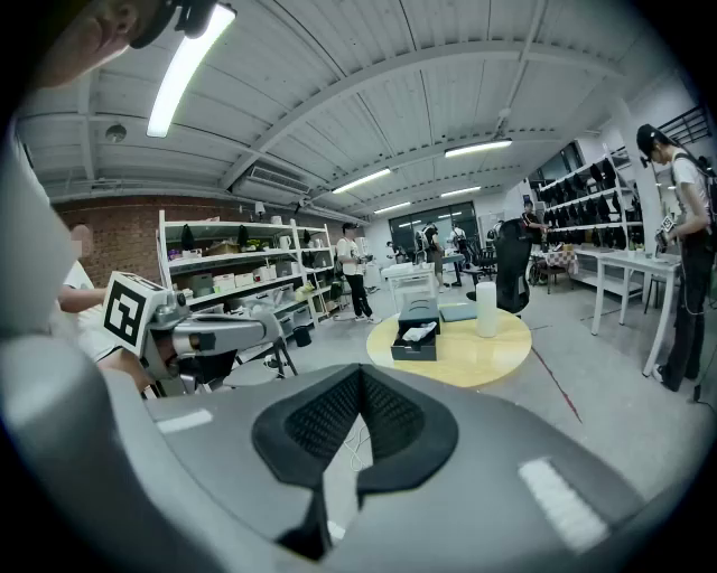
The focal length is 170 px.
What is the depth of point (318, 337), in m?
2.609
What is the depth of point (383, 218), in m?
5.307
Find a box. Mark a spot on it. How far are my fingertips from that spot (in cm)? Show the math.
Where the fingertips would meet: at (350, 362), depth ~ 10.7 cm
Box: at (421, 311), depth ~ 65.8 cm
Forward = object depth - fingertip depth = 65.8 - 10.7 = 55.1 cm
Right of the fingertips ~ 25.1 cm
Down from the fingertips ~ 6.4 cm
Straight-line distance = sqrt(forward**2 + right**2 + down**2) = sqrt(55.1**2 + 25.1**2 + 6.4**2) = 60.9 cm
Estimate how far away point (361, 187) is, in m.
4.155
